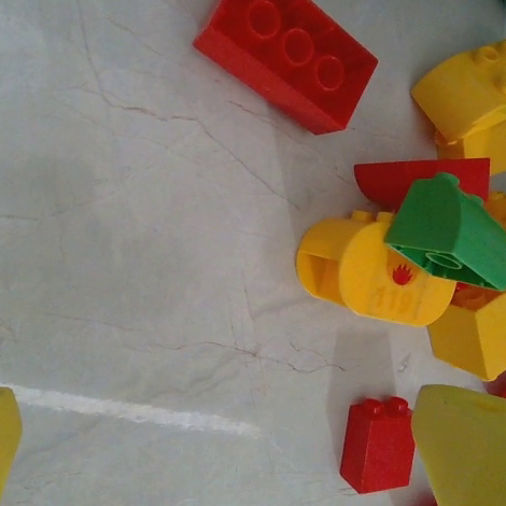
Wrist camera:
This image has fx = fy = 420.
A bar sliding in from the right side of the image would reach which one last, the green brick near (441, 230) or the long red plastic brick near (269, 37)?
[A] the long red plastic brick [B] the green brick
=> [A] the long red plastic brick
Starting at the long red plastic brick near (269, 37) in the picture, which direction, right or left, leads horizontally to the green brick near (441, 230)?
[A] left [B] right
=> [B] right
